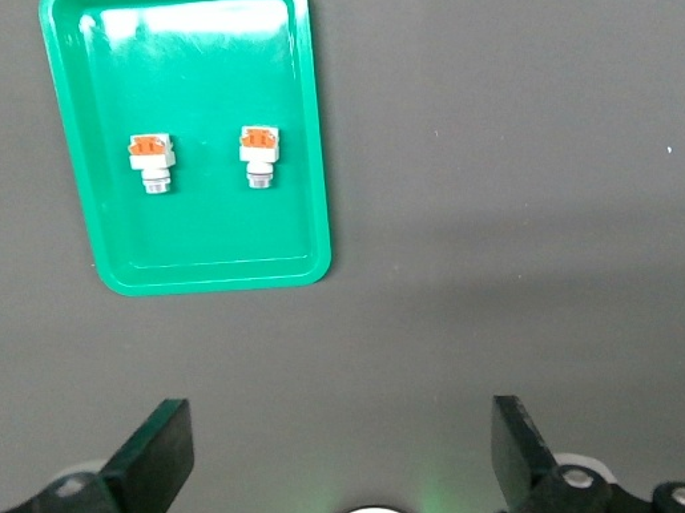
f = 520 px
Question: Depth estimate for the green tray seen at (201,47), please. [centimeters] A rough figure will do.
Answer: I'd estimate 54 cm.

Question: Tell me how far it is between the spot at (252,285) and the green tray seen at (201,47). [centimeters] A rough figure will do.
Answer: roughly 26 cm

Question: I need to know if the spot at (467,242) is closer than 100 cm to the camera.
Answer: yes

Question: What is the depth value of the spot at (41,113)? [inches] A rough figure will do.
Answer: Somewhere near 22 in.

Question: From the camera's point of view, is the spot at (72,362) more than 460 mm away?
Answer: yes

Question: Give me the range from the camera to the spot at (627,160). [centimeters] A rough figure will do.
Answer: Estimated at 55 cm.

